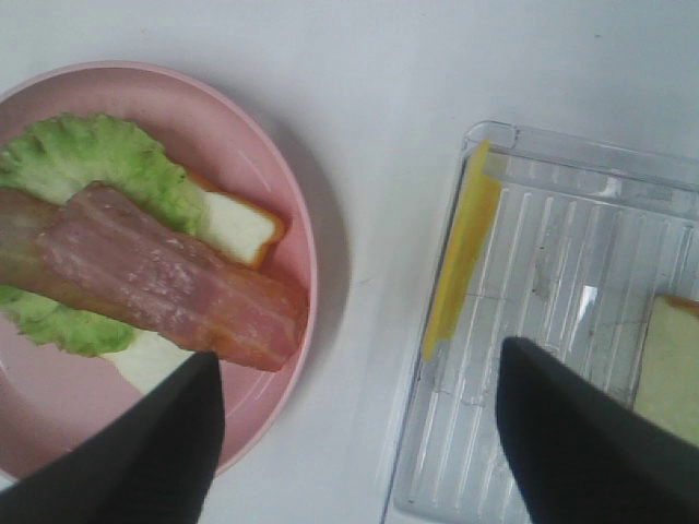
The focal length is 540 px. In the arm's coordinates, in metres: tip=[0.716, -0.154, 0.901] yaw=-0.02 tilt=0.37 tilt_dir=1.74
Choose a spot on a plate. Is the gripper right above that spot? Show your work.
Plate: at (59, 397)
Spot straight below the gripper: (365, 305)
Offset right in the image ≈ -0.157 m
Offset up in the image ≈ -0.050 m
Image right, in the arm's axes = (cos(yaw), sin(yaw)) = (cos(-0.02), sin(-0.02)) = (1.000, -0.020)
Image up, in the arm's axes = (-sin(yaw), cos(yaw)) = (0.020, 1.000)
Move = offset right · image right + offset up · image up = -0.157 · (1.000, -0.020) + (-0.050) · (0.020, 1.000) = (-0.158, -0.047) m
New position = tip + move = (0.716, -0.154) + (-0.158, -0.047) = (0.558, -0.201) m
Distance to move = √((-0.158)² + (-0.047)²) = 0.165 m
Lined up (within 0.02 m)? 0.165 ≥ 0.02, so no
